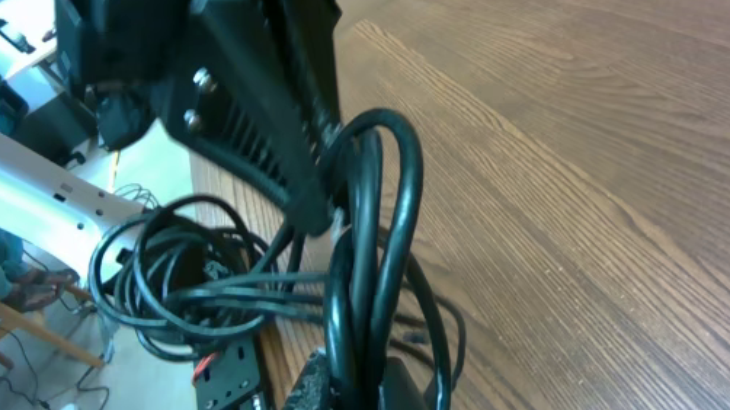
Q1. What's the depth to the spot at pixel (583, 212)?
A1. 426 mm.

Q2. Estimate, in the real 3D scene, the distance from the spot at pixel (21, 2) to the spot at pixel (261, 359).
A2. 3647 mm.

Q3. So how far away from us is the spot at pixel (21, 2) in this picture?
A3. 3050 mm.

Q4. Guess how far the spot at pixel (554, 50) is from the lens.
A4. 602 mm.

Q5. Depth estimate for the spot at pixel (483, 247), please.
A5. 448 mm.

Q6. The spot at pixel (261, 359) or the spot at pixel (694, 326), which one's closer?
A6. The spot at pixel (694, 326).

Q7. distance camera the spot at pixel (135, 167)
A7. 2845 mm.

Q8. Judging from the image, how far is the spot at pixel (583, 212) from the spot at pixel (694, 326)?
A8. 131 mm.

